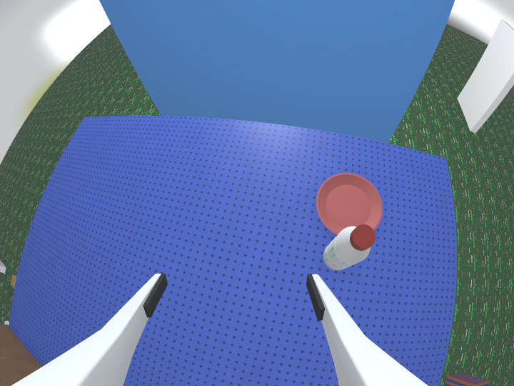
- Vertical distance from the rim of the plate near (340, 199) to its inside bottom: 1 cm
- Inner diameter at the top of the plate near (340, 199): 12 cm
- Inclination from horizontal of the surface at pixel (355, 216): 0 deg
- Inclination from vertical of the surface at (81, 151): 90 deg
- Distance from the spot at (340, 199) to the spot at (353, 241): 18 cm
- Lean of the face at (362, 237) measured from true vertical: 90 deg
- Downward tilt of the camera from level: 65 deg
